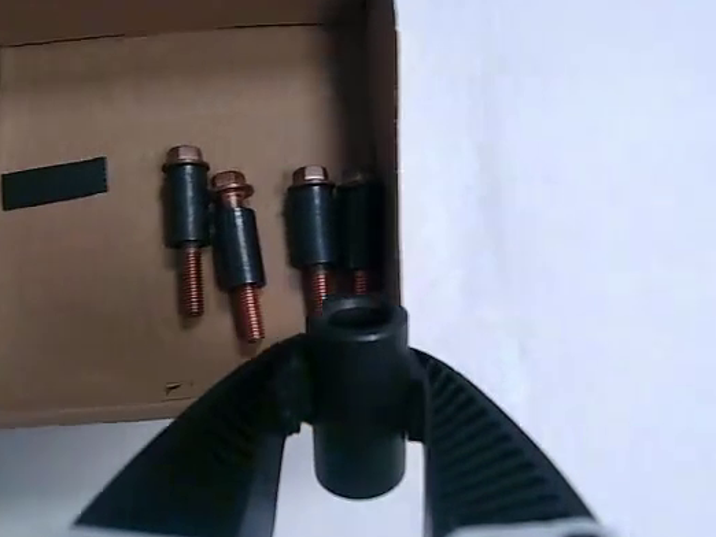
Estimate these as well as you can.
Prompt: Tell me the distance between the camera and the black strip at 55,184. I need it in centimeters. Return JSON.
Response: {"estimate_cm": 28.1}

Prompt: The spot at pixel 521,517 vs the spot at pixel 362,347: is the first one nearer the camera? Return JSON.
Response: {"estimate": true}

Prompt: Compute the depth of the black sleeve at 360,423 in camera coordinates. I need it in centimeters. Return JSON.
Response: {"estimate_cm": 12.6}

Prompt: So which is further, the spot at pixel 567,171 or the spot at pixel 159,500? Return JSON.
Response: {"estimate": "spot at pixel 567,171"}

